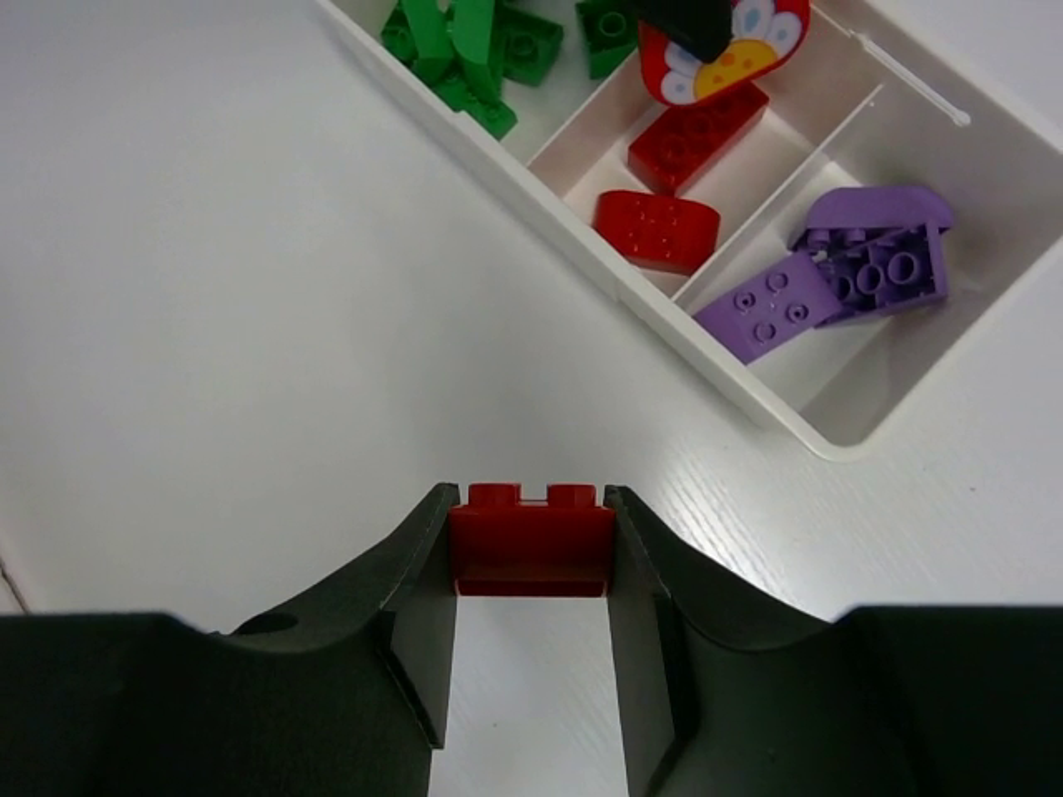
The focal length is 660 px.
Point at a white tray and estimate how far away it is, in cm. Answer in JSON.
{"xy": [872, 108], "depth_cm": 27.6}
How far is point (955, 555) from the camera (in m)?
0.303
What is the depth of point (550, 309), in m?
0.338
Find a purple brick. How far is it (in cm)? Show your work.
Pixel: (788, 299)
Opposite edges: (750, 281), (785, 341)
Size in the image = sqrt((785 - 750)^2 + (341 - 281)^2) = 69 px
Physical size: about 3.0 cm
Depth = focal length * physical size / size in the image = 660 * 3.0 / 69 = 28.7 cm
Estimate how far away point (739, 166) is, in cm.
32.9
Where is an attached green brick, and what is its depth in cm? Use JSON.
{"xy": [610, 40], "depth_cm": 32.5}
